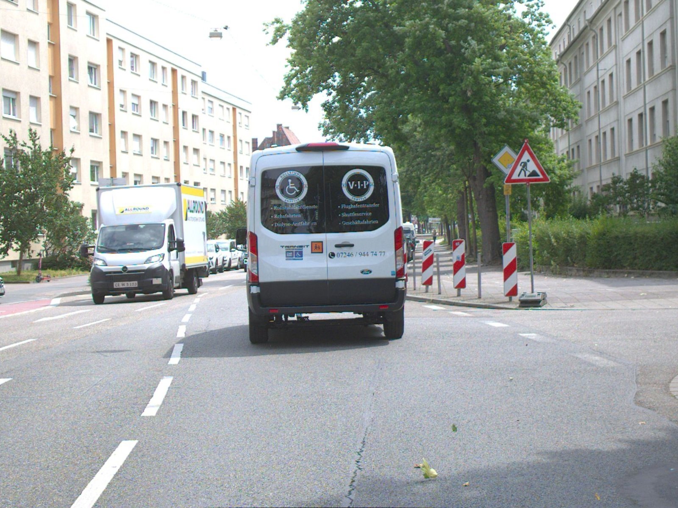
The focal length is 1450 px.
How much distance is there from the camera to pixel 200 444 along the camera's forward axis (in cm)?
1009

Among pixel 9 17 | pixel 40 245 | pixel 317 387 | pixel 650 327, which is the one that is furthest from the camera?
pixel 9 17

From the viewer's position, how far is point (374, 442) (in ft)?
33.4

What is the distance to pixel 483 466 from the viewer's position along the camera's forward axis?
906 cm

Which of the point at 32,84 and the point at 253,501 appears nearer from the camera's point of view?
the point at 253,501

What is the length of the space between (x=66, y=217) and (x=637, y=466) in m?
53.1

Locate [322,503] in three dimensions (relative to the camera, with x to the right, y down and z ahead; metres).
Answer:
(-0.09, 1.37, 8.01)

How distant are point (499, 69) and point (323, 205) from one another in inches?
1387

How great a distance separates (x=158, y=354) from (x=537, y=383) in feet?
18.6

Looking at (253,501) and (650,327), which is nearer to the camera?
(253,501)

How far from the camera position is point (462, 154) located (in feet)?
213

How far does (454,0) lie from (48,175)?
18830 mm

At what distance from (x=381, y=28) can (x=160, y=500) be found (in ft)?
151

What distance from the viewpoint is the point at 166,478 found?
877cm

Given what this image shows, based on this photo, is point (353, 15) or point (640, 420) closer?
point (640, 420)

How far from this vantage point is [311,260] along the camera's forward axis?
684 inches

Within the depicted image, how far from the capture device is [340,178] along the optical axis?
1750 cm

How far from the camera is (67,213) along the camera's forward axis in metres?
60.8

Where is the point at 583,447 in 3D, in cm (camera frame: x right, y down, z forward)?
(166, 130, 986)

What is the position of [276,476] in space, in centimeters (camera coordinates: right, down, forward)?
(-38, 134, 884)

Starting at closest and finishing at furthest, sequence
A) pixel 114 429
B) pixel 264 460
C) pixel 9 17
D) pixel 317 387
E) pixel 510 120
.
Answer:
pixel 264 460
pixel 114 429
pixel 317 387
pixel 510 120
pixel 9 17

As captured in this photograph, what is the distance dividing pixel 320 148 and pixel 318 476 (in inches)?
355

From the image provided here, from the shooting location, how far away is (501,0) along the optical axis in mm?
56218
